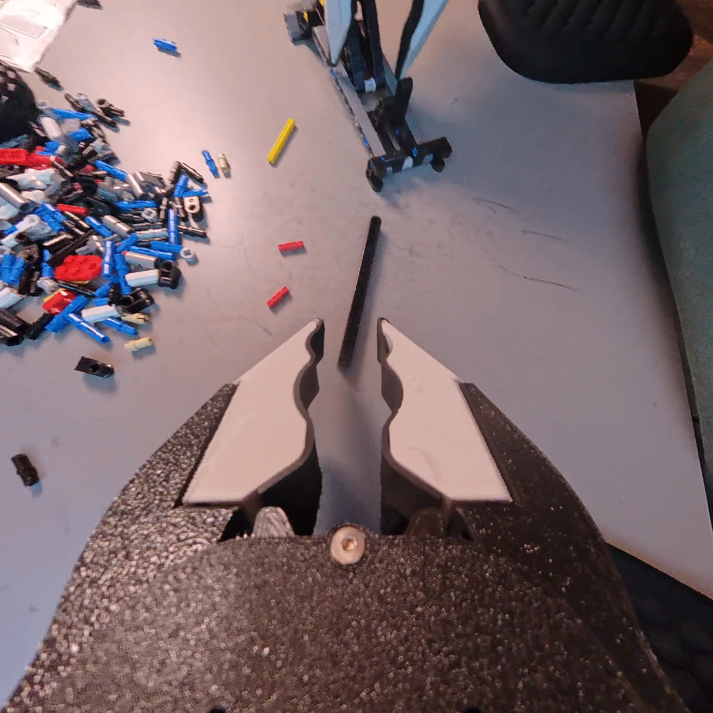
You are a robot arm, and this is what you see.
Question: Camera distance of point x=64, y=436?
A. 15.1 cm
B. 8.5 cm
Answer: A

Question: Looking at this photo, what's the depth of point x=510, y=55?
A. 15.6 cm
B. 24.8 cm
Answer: B

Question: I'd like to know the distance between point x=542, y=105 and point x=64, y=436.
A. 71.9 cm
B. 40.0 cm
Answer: B

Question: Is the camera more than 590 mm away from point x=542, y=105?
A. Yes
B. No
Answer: B

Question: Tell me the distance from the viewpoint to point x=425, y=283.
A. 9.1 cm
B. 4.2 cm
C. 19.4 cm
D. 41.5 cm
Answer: C

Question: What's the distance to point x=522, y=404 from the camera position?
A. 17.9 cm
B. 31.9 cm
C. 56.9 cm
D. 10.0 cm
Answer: A

